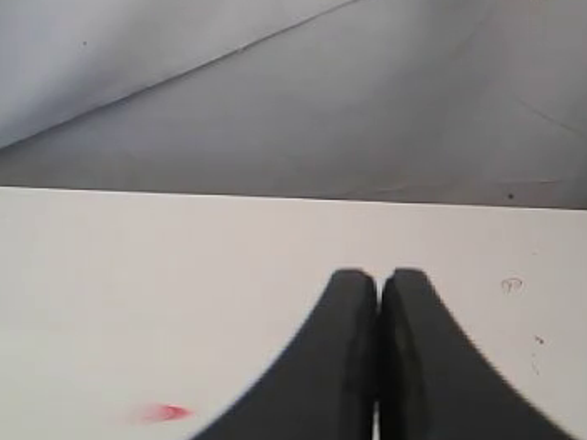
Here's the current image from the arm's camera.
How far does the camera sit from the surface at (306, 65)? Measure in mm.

About 963 mm.

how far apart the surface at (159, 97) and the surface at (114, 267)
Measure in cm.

About 42.3 cm.

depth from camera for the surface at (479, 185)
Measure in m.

About 0.997 m.

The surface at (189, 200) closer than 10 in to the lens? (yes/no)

No.

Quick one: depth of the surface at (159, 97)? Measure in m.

About 1.010 m.

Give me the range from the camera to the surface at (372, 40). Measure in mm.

About 935 mm.

